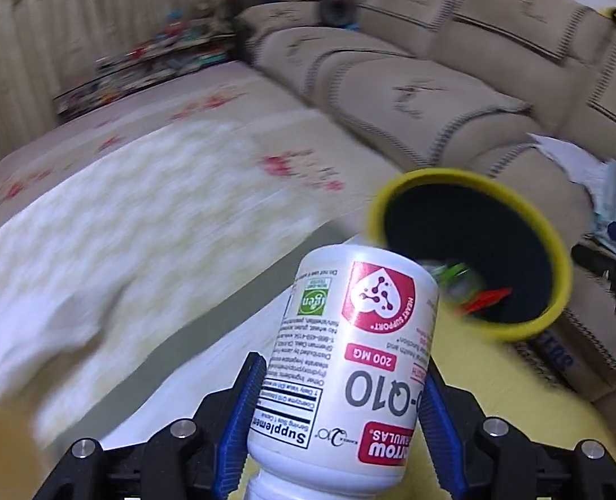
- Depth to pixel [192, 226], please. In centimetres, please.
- 26.4 centimetres
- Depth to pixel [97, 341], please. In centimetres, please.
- 19.8 centimetres
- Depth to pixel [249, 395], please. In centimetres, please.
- 8.6 centimetres
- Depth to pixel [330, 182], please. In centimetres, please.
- 114.6 centimetres
